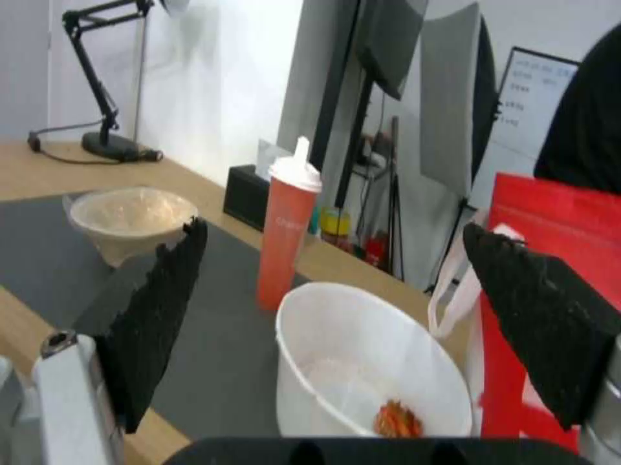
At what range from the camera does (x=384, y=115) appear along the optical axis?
296.3 cm

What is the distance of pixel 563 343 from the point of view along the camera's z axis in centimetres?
8.0

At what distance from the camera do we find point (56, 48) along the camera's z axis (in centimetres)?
116.1

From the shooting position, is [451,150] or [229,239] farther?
[451,150]

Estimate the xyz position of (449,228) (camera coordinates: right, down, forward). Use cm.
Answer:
(129.6, -1.9, 294.6)

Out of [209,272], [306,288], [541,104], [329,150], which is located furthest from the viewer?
[541,104]

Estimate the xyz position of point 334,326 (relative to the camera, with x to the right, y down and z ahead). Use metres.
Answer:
(0.034, 0.106, 0.466)

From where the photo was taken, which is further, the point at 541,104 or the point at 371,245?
the point at 371,245

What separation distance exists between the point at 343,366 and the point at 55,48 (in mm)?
1391

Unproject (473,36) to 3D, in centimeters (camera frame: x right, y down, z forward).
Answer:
(75.6, -68.3, 145.0)

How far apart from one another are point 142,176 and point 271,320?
577mm

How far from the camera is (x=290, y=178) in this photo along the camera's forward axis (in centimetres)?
48.1

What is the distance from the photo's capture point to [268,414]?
0.39m

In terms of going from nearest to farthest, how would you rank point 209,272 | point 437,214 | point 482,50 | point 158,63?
point 209,272 < point 158,63 < point 482,50 < point 437,214

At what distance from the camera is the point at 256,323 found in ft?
1.69

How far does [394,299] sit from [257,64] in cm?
64.0

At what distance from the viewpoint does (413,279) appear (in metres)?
3.17

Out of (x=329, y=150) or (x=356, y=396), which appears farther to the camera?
(x=329, y=150)

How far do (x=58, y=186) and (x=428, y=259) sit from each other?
2.95 meters

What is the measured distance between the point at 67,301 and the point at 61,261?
9.2 centimetres

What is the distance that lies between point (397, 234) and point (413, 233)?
150 mm

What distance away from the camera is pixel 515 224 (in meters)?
0.29

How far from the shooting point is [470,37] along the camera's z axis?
1456mm
